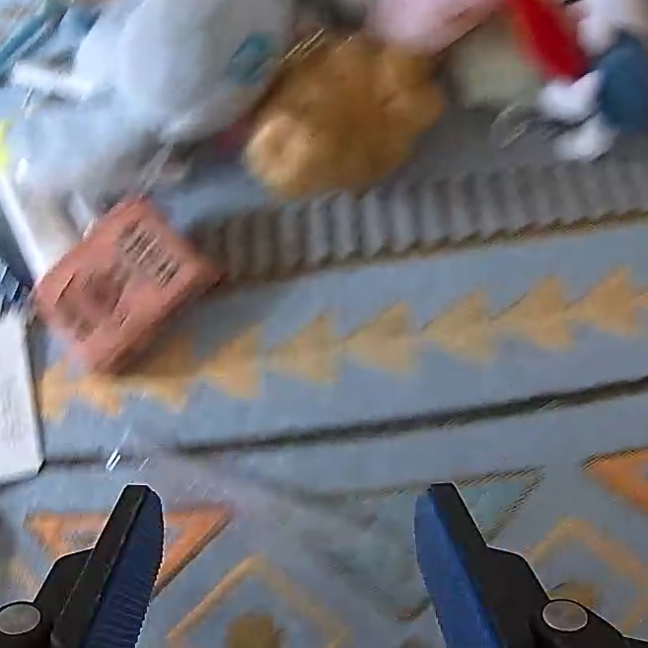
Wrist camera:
Looking through the camera, the small box is about 21.1 cm away.
For the small box, the width is 5.5 cm.
